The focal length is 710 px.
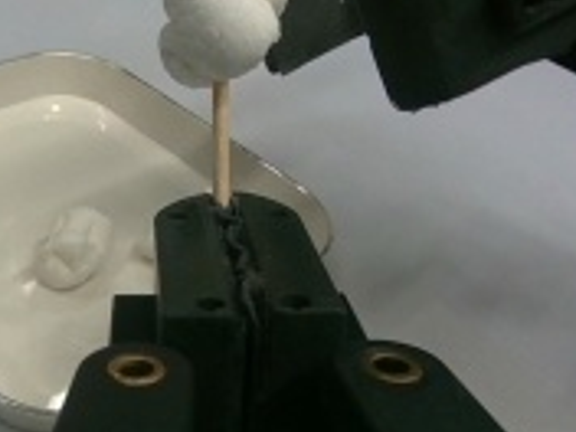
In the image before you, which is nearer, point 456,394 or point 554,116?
point 456,394

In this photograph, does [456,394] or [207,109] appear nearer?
[456,394]

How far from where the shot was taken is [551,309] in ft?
0.999

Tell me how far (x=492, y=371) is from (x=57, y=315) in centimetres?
15.2

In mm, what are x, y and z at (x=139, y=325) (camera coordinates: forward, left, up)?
(87, 19, -14)

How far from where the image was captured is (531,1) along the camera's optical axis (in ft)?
0.435

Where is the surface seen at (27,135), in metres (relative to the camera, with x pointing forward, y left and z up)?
(0.274, 0.105, 0.033)

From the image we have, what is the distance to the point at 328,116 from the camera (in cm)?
37.5

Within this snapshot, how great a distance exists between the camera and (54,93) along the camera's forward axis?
0.985 feet

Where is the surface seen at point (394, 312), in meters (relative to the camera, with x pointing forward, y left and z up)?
(0.269, -0.037, -0.035)

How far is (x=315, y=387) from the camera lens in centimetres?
8.1

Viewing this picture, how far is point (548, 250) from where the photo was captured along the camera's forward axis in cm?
34.0

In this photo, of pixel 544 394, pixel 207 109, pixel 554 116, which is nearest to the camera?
pixel 544 394

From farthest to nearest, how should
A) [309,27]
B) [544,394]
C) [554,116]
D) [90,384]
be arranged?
[554,116] > [544,394] > [309,27] > [90,384]

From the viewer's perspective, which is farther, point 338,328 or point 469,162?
point 469,162

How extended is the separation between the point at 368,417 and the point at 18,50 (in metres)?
0.309

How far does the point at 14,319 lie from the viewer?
20.2 cm

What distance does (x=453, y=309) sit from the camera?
0.283 metres

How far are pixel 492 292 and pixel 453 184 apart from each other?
0.242ft

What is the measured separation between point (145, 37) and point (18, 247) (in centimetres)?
18.7

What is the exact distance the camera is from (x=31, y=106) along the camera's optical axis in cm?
28.9

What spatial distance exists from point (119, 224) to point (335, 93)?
182 mm

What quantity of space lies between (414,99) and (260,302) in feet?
0.214
